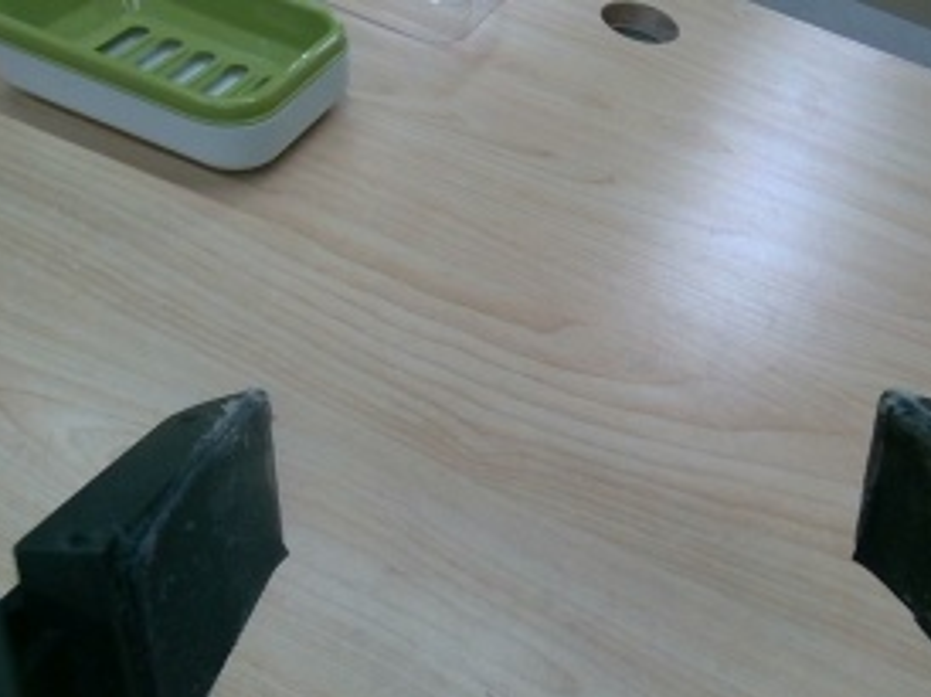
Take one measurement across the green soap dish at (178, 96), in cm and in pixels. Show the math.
True span ≈ 13.4 cm
Edge pixels: (11, 85), (344, 85)
Span in the image = 344 − 11 = 333 px
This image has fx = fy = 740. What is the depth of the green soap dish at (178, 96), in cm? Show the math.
Depth = focal length × true span ÷ span in the image = 740 × 13.4 ÷ 333 = 29.8 cm
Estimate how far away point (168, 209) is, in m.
0.291
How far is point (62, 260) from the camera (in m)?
0.268
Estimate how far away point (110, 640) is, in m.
0.065
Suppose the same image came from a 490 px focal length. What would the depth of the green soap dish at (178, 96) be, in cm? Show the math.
Depth = focal length × true span ÷ span in the image = 490 × 13.4 ÷ 333 = 19.7 cm
